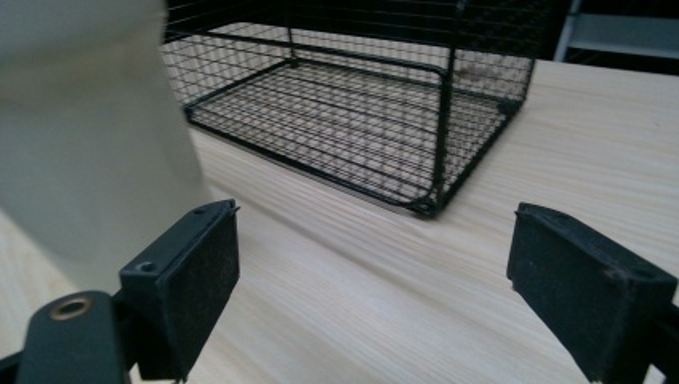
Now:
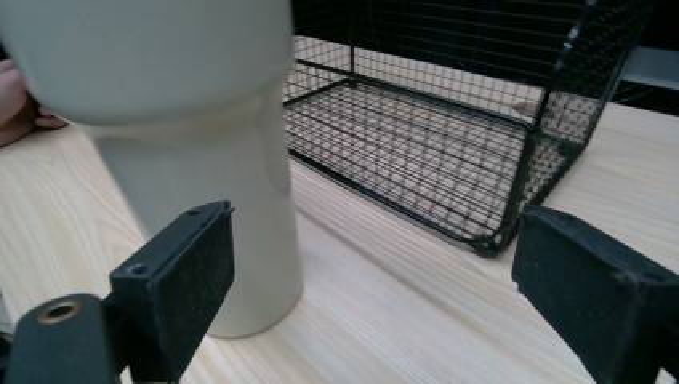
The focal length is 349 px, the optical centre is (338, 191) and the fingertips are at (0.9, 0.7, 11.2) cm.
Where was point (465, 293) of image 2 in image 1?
[404, 257]
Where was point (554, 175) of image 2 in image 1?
[494, 132]
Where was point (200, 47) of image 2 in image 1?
out of view
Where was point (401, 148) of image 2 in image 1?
[334, 118]
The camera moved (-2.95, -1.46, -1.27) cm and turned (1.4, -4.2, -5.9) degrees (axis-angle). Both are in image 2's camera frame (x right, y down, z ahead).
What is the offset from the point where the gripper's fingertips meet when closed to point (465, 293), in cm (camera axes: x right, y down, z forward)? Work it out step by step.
Match in image 1: (404, 257)
Lens distortion: small
Corrected for the turn = (404, 257) rotated by (-1.4, 4.2, 5.9) degrees = (424, 275)
Disparity in x = 424 - 465 = -41 px
Pixels from centre = 424 - 338 = 86 px
Depth = (focal length · move right - pixels from centre · move ahead) / disparity = (349 · (-2.95) - 86 · (-1.27)) / (-41) = (-1029.55 - (-109.22)) / (-41) = -920.33 / (-41) = 22.4 cm
Right of the camera = (x - centre x) · depth / focal length = (465 - 338) · 22.4 / 349 = 8.2 cm
Down from the camera = (y - centre y) · depth / focal length = (293 - 191) · 22.4 / 349 = 6.5 cm
From the fingertips = (right, down, depth) - fingertips = (8.2, 6.5, 22.4) - (0.9, 0.7, 11.2) = (7.3, 5.8, 11.2) cm
Between the fingers? no
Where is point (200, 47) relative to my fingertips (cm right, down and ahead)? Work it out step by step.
Match in image 1: out of view, so can't triangulate
Depth by eye ≈ 10.6 cm
Right of the camera = (x - centre x) · depth / focal length = (200 - 338) · 10.6 / 349 = -4.2 cm
Down from the camera = (y - centre y) · depth / focal length = (47 - 191) · 10.6 / 349 = -4.4 cm
From the fingertips = (right, down, depth) - fingertips = (-4.2, -4.4, 10.6) - (0.9, 0.7, 11.2) = (-5.1, -5.1, -0.6) cm
Between the fingers? no
